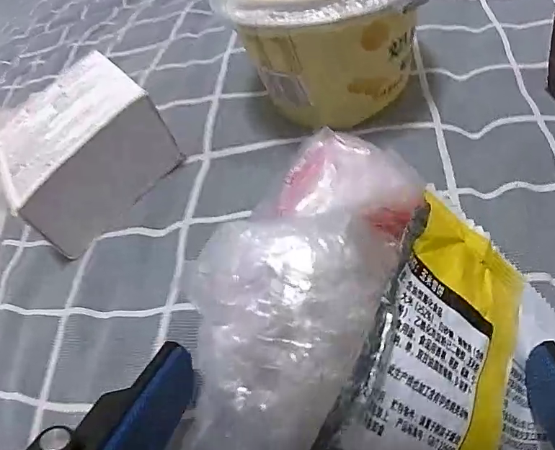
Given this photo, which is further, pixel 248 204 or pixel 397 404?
pixel 248 204

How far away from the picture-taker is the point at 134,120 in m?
0.165

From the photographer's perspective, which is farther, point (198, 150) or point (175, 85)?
point (175, 85)

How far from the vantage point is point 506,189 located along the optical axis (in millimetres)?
143

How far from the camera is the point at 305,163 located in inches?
3.94

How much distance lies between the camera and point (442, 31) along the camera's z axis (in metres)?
0.206

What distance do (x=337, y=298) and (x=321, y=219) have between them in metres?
0.016

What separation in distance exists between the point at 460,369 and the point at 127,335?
108 millimetres

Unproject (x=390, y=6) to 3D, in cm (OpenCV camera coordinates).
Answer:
(3.4, -7.1, 12.8)

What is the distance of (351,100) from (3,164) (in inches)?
6.05

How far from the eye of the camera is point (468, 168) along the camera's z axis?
152mm

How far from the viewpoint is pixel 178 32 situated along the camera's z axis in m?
0.270

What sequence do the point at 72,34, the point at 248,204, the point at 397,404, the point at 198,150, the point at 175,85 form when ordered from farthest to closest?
the point at 72,34 > the point at 175,85 > the point at 198,150 > the point at 248,204 > the point at 397,404

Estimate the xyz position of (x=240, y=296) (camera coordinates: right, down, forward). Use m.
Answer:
(-0.007, 0.014, 0.084)

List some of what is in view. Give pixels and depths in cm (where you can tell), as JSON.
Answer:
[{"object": "crumpled clear plastic wrap", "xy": [295, 308]}, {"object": "yellow lidded cup", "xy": [327, 13], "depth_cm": 12.8}]

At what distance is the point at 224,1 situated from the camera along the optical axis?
14.5 centimetres

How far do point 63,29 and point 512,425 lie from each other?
44.9 cm

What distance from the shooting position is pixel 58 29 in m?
0.368
